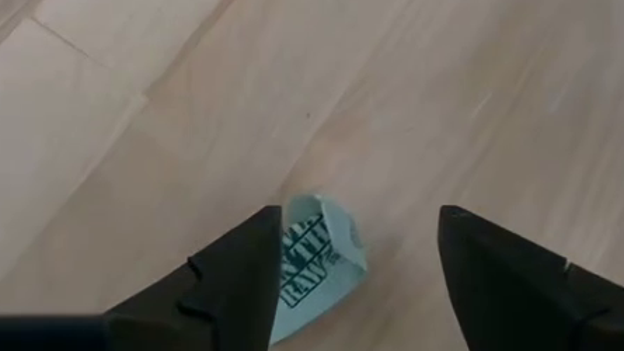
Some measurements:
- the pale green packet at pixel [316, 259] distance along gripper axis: 0.010 m
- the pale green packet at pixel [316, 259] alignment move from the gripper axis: 0.010 m to the left, then 0.016 m down
